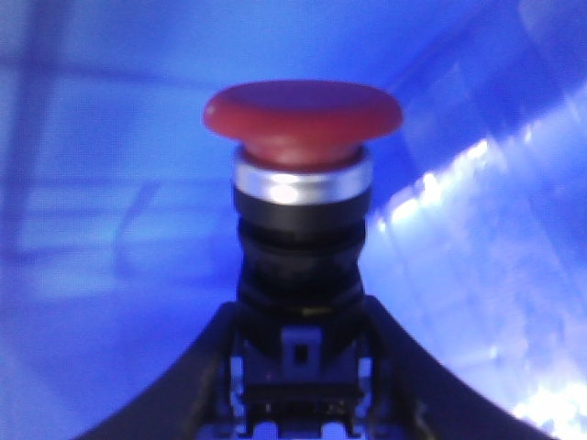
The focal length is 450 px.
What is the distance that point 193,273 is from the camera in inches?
10.27

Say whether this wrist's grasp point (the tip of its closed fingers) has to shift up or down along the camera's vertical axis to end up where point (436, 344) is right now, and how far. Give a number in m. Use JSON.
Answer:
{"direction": "down", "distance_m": 0.022}

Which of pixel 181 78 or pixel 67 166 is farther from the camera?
pixel 67 166

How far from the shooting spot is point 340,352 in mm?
87

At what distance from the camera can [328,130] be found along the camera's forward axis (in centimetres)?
7.7

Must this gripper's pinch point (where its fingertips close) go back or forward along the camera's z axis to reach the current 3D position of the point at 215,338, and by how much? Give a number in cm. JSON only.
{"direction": "back", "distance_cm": 2.5}

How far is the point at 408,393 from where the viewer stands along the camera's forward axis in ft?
0.235

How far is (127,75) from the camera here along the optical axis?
0.453 feet

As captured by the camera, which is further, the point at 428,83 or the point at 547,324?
the point at 428,83

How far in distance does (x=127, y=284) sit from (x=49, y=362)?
51 millimetres

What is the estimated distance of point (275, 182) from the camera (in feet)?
0.268

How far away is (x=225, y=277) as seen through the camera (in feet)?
0.890

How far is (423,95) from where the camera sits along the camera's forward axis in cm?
17.9

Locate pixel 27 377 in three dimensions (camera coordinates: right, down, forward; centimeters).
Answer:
(-11.2, 7.2, 19.5)

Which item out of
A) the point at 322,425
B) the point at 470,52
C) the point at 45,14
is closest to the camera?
the point at 322,425

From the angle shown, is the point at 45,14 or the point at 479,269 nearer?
the point at 45,14

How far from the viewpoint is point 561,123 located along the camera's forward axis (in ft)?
0.463

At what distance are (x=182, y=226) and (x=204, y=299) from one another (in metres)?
0.044

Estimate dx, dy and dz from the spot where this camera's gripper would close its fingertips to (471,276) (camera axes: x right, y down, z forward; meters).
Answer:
(0.064, -0.007, 0.052)

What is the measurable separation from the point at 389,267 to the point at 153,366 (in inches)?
4.98

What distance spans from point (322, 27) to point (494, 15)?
0.060 metres

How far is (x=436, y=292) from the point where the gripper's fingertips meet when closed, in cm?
8.4

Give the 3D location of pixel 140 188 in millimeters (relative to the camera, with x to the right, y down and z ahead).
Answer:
(-67, -9, 202)

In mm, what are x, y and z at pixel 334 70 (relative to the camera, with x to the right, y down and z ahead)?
(16, -51, 165)

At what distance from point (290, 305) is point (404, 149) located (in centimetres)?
11.6

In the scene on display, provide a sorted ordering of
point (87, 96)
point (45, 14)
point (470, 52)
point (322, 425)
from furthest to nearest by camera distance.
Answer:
1. point (470, 52)
2. point (87, 96)
3. point (45, 14)
4. point (322, 425)

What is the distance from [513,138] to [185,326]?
18.3 cm
